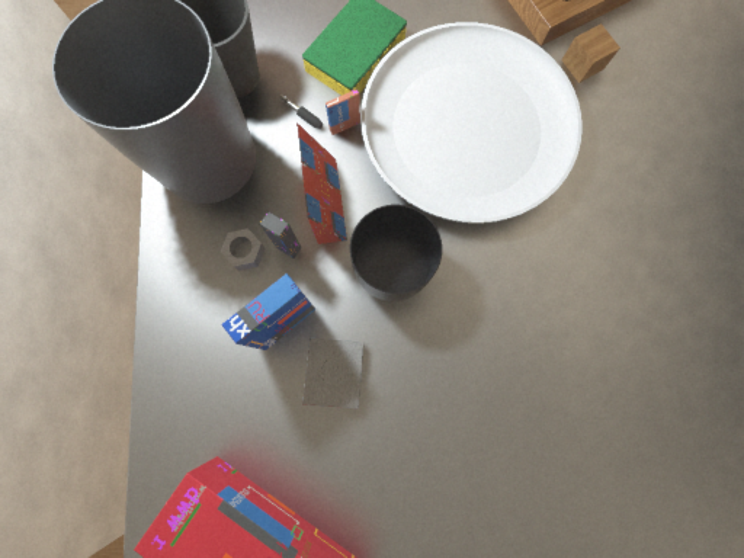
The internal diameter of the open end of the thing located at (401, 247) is 3 inches.
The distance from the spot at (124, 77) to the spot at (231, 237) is 7 inches.
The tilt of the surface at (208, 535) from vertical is 90 deg.
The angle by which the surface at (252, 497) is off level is 90 deg.
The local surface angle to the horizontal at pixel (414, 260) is 0 deg.
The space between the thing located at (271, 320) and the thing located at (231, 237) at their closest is 2 inches.
